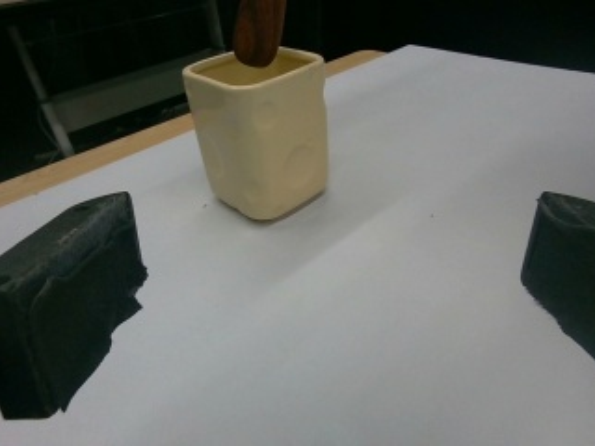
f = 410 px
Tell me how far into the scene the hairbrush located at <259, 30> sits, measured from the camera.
27.8 centimetres
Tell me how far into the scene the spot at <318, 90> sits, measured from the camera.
28.1 centimetres
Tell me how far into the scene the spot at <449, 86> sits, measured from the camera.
53.3 centimetres
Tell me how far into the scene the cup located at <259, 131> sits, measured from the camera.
26.4 centimetres
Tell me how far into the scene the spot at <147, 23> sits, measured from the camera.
177.1 centimetres
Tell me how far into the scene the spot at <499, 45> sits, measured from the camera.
80.8 centimetres
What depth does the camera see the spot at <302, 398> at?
20.1 centimetres
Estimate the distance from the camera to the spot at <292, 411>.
19.6 centimetres
